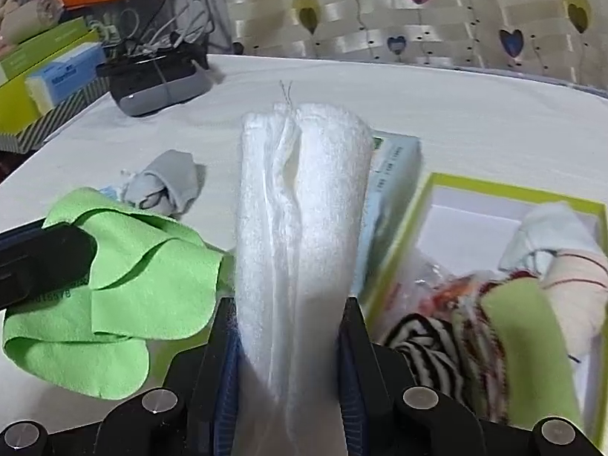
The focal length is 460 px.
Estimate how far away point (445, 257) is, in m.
0.329
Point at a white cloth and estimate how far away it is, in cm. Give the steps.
Position in the image: (304, 160)
Edge pixels: (236, 292), (347, 298)
Size in the image = √((347 − 236)² + (298 − 292)²) = 111 px
Real size ≈ 2.6 cm
Distance from the camera = focal length × real size ÷ size in the image = 460 × 2.6 ÷ 111 = 10.8 cm
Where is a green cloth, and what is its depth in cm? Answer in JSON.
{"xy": [518, 307], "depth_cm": 20.4}
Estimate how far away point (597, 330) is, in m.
0.215
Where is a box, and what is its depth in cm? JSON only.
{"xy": [32, 53], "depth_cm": 68.3}
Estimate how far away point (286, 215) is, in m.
0.106
